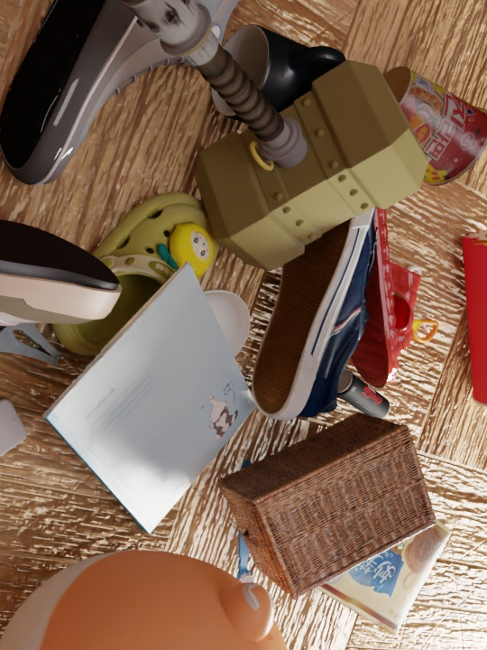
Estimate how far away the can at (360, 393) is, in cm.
97.0
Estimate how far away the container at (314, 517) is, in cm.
86.9
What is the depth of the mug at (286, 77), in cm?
77.1
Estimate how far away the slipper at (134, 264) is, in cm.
74.8
